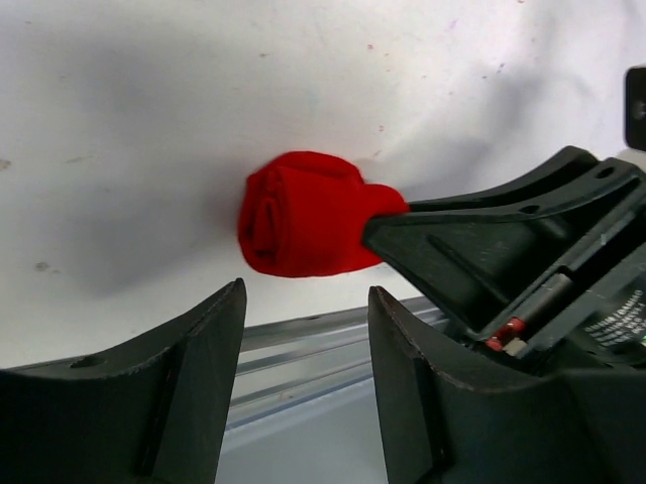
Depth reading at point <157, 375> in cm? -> 7
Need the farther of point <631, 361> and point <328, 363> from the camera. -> point <328, 363>
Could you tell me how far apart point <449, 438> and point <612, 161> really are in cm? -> 17
